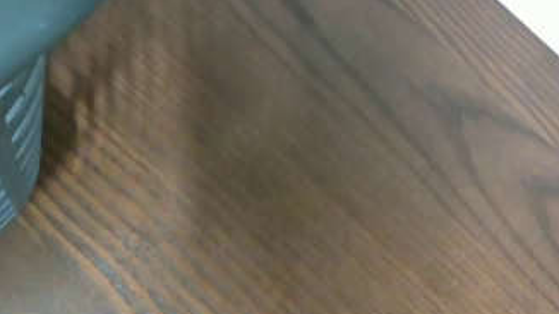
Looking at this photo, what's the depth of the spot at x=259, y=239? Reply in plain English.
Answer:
The z-distance from the camera to the spot at x=259, y=239 is 35 cm.
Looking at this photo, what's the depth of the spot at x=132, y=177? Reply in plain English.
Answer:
The z-distance from the camera to the spot at x=132, y=177 is 34 cm.
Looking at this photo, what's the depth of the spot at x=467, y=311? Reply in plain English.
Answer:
The z-distance from the camera to the spot at x=467, y=311 is 38 cm.
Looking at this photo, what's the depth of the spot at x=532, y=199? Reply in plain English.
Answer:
The z-distance from the camera to the spot at x=532, y=199 is 42 cm.
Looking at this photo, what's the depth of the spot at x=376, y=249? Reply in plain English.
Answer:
The z-distance from the camera to the spot at x=376, y=249 is 37 cm.
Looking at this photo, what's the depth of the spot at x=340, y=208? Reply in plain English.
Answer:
The z-distance from the camera to the spot at x=340, y=208 is 37 cm.
